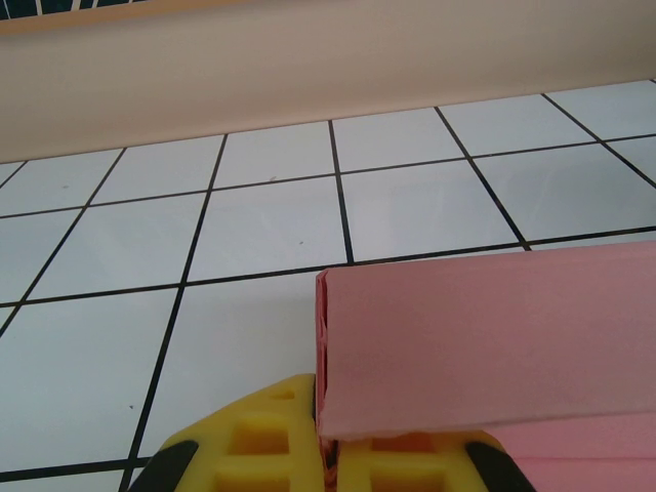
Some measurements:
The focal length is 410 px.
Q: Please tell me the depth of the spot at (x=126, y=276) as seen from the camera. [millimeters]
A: 249 mm
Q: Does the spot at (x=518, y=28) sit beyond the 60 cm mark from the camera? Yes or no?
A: no
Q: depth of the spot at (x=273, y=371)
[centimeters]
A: 18.8 cm
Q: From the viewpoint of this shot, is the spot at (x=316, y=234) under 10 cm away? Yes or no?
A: no
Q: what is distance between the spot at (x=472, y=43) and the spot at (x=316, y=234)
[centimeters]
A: 26.4 cm
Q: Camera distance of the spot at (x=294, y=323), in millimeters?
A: 207 mm
